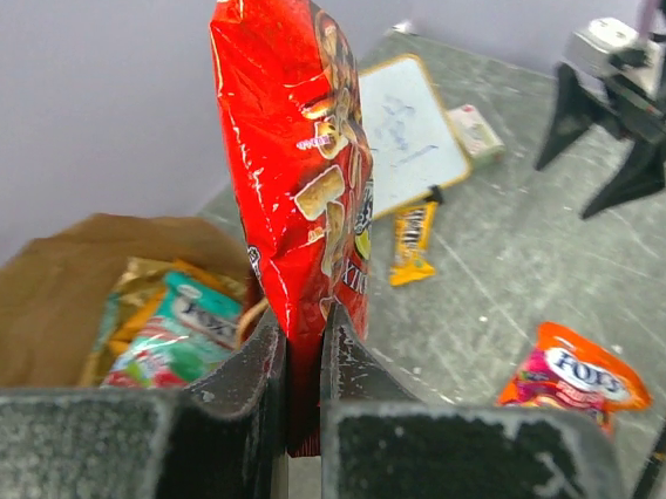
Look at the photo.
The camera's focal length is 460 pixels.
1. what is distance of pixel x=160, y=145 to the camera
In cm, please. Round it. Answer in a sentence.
Pixel x=160, y=145 sits about 66 centimetres away.
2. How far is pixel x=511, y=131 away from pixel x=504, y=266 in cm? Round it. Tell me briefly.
Approximately 27 centimetres.
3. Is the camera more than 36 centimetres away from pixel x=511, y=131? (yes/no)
Yes
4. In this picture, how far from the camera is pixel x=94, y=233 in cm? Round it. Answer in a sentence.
It's roughly 48 centimetres from the lens.
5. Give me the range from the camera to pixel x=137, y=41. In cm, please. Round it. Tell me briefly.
57 centimetres from the camera.
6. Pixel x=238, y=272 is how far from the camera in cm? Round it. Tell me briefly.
About 58 centimetres.
